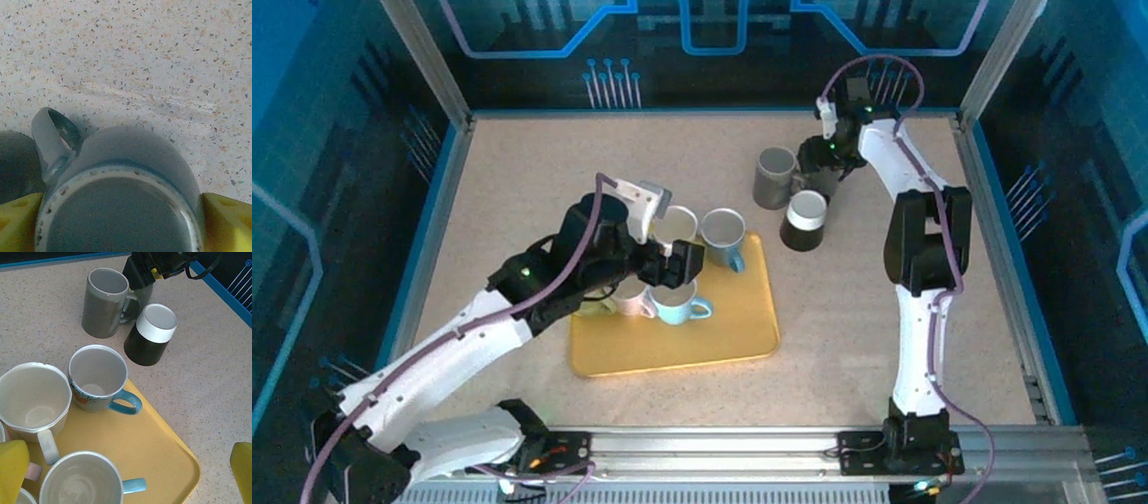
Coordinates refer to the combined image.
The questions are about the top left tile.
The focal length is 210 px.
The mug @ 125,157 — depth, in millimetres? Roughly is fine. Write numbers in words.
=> seventy-four millimetres
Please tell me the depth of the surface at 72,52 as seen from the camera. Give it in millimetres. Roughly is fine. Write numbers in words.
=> one hundred sixty-eight millimetres
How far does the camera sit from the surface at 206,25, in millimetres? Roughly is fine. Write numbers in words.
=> one hundred sixty-five millimetres
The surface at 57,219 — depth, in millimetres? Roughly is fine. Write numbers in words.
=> sixty-eight millimetres
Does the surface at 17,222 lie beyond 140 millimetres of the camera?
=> no
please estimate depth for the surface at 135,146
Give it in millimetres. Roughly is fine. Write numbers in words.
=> eighty-six millimetres
